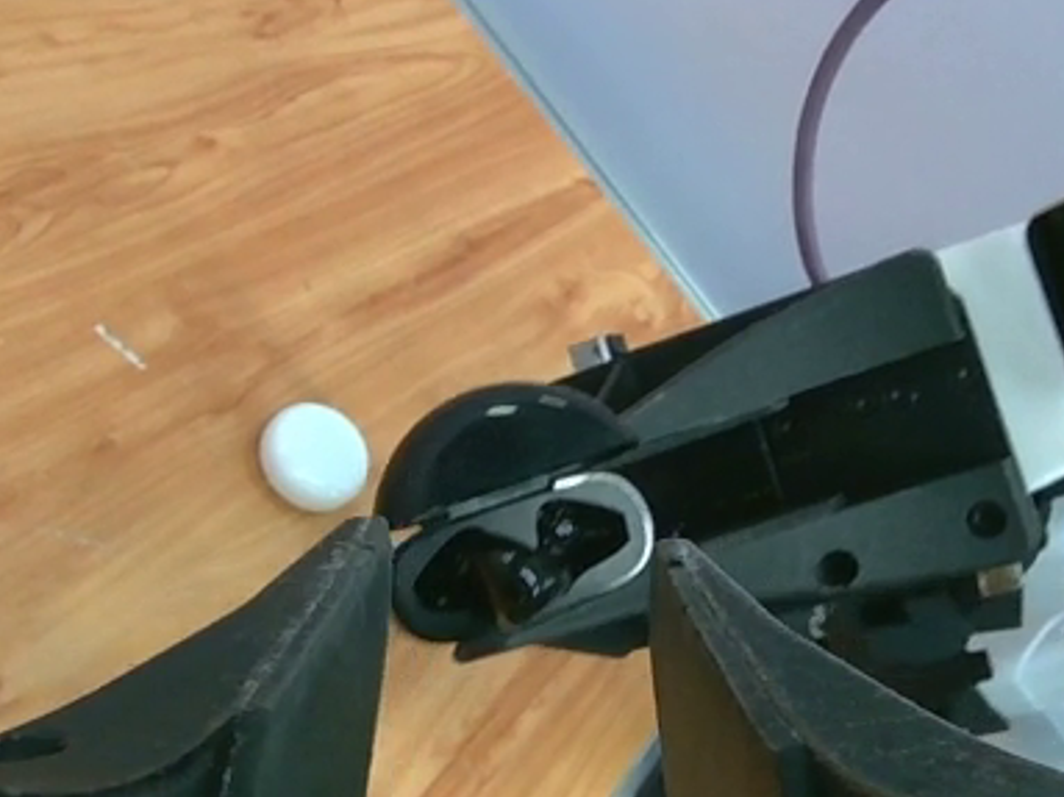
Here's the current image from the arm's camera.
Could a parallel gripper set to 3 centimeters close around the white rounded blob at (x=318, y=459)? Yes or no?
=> No.
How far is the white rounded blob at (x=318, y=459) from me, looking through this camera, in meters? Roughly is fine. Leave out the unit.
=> 0.47
